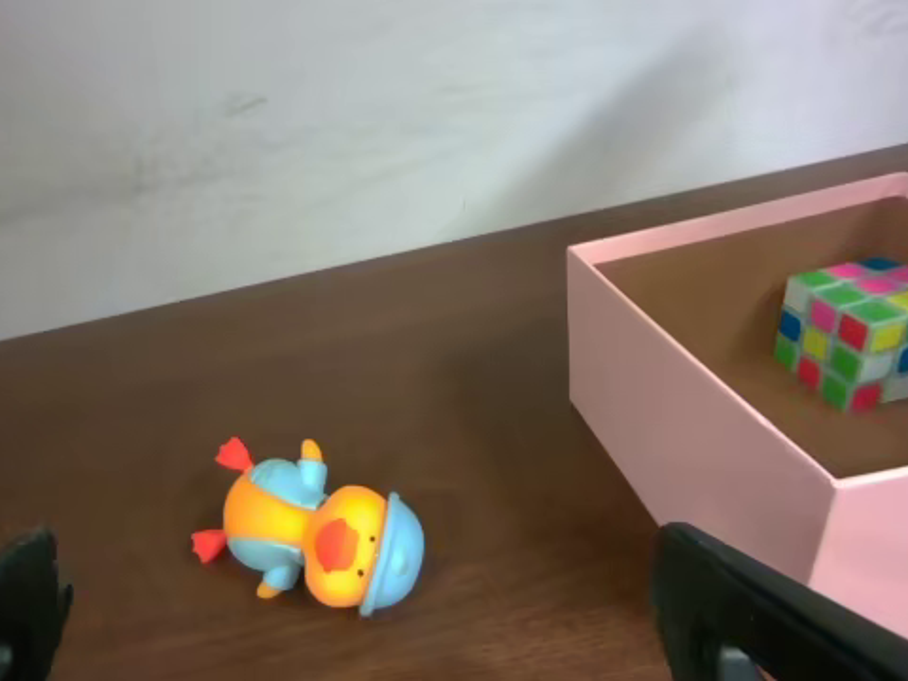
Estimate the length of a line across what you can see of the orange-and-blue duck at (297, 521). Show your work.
Real size ~ 9.7 cm
Edges: (225, 500), (421, 559)
Size in pixels = sqrt((421 - 225)**2 + (559 - 500)**2) = 205 px
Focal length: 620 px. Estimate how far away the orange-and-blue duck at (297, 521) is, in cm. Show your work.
Distance from the camera = focal length * real size / size in pixels = 620 * 9.7 / 205 = 29.3 cm
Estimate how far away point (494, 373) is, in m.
0.415
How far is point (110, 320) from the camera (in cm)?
62.1
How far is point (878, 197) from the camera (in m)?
0.332
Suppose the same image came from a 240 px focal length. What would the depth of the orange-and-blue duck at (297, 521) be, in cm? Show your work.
Distance from the camera = focal length * real size / size in pixels = 240 * 9.7 / 205 = 11.4 cm
